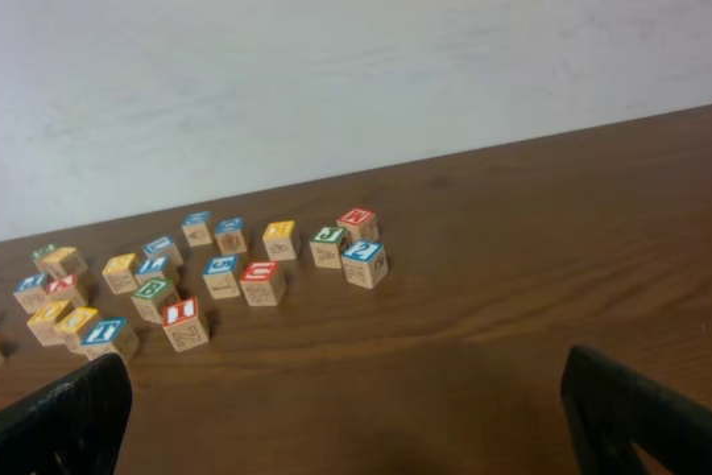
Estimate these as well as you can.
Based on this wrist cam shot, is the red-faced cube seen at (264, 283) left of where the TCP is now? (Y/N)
Y
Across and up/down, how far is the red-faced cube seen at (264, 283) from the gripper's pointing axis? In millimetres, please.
left: 66, then down: 125
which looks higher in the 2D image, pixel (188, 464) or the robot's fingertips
the robot's fingertips
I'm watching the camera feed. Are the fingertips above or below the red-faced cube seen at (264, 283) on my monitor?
below
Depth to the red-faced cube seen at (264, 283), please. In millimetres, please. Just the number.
379
